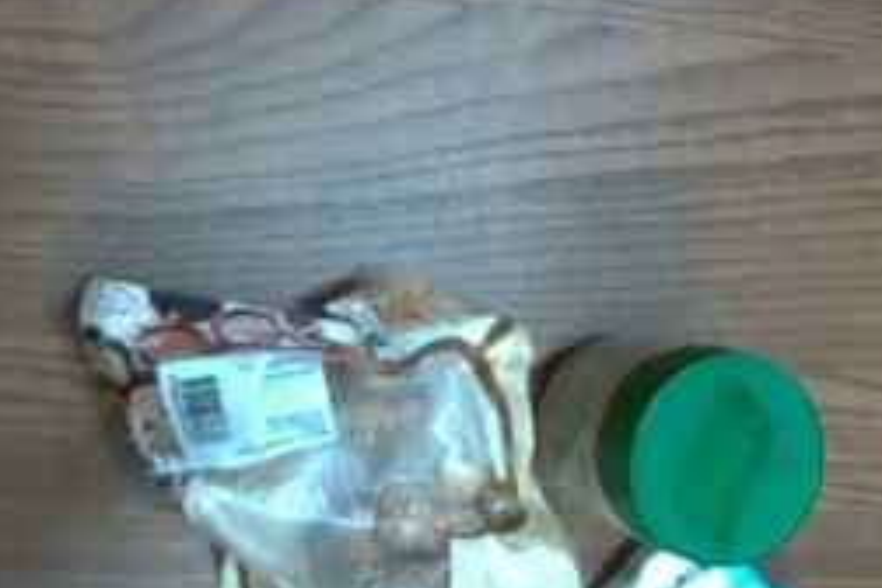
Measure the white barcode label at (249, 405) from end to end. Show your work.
Actual size ≈ 4.8 cm
Opposite edges: (173, 420), (328, 390)
Apparent size = √((328 - 173)² + (420 - 390)²) = 158 px
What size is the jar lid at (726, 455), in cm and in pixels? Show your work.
Actual size ≈ 7.0 cm
Opposite edges: (596, 455), (824, 455)
Apparent size = 824 - 596 = 228 px
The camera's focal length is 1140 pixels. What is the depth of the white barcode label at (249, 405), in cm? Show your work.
Distance = focal length · actual size / apparent size = 1140 · 4.8 / 158 = 34.6 cm
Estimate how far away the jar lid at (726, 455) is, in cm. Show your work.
Distance = focal length · actual size / apparent size = 1140 · 7.0 / 228 = 35.0 cm
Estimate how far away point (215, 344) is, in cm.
34.3
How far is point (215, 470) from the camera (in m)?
0.359
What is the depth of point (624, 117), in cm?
41.3
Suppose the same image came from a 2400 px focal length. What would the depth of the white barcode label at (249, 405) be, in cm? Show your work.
Distance = focal length · actual size / apparent size = 2400 · 4.8 / 158 = 72.9 cm
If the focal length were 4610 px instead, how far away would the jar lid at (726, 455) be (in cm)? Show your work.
Distance = focal length · actual size / apparent size = 4610 · 7.0 / 228 = 141.5 cm
